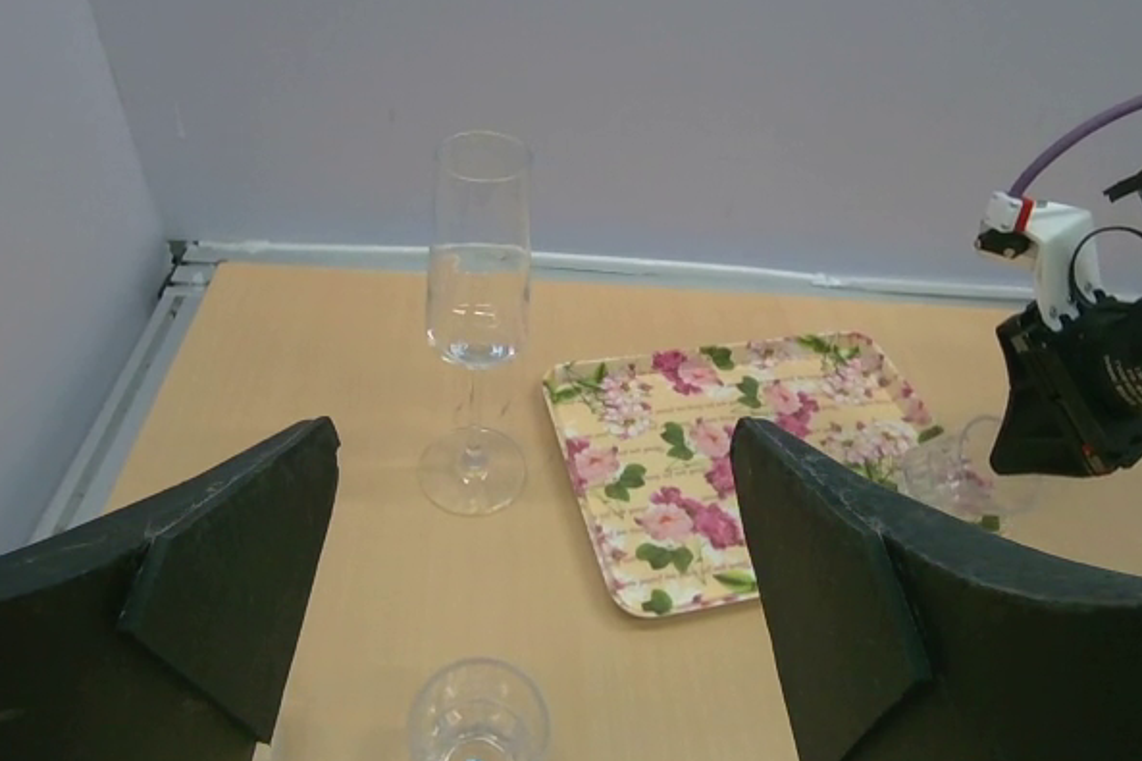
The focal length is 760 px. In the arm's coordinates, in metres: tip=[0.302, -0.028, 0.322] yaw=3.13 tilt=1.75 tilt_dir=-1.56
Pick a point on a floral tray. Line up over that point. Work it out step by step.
Floral tray: pixel (646, 424)
Spot straight below the gripper: below the image
Error right in the image ≈ 0.096 m
Error up in the image ≈ 0.289 m
Image right, in the arm's axes = (cos(yaw), sin(yaw)) = (cos(3.13), sin(3.13)) = (-1.000, 0.012)
Image up, in the arm's axes = (-sin(yaw), cos(yaw)) = (-0.012, -1.000)
Move = error right · image right + error up · image up = 0.096 · (-1.000, 0.012) + 0.289 · (-0.012, -1.000) = (-0.099, -0.288) m
New position = tip + move = (0.302, -0.028) + (-0.099, -0.288) = (0.203, -0.316) m
Length of the move = √((-0.099)² + (-0.288)²) = 0.305 m
Lined up before moving (within 0.02 m)? 0.305 ≥ 0.02, so no
